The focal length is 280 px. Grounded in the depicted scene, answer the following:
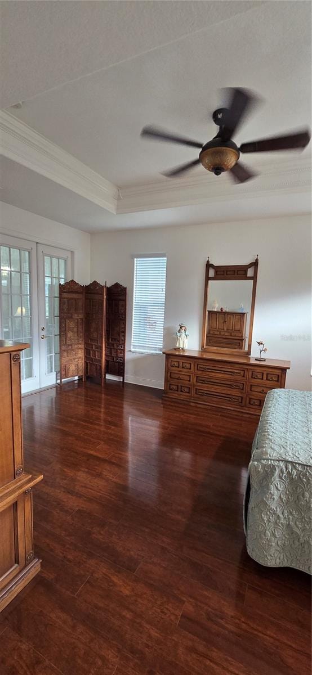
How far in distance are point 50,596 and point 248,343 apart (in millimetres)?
3651

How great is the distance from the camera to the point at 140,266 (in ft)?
16.6

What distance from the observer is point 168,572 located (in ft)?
5.24

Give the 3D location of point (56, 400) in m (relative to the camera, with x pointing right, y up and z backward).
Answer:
(-1.50, -0.95, -4.19)

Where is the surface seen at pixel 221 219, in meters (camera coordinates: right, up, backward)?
(0.98, 1.77, -4.19)

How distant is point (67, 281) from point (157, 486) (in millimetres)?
3828

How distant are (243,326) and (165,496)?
279 centimetres

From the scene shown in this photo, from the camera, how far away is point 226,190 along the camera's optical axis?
331cm

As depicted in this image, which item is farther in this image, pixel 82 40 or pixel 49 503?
pixel 49 503

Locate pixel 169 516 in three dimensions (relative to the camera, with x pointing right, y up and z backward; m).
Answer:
(0.10, -1.29, -2.01)

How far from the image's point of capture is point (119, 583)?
1.53 metres

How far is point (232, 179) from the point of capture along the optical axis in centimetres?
300

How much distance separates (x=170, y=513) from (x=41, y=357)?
11.2 ft

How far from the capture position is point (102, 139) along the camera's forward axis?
270 cm

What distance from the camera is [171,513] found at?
204 centimetres

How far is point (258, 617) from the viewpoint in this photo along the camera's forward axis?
4.54ft

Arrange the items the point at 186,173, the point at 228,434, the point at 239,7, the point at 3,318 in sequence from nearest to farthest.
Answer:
the point at 239,7
the point at 186,173
the point at 228,434
the point at 3,318

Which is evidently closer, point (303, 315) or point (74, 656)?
point (74, 656)

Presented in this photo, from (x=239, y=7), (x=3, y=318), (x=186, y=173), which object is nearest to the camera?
(x=239, y=7)

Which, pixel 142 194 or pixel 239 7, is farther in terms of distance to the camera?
pixel 142 194

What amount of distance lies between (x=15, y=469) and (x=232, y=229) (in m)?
4.14

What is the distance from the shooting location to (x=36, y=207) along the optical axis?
12.9 feet

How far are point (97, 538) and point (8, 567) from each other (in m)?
0.54
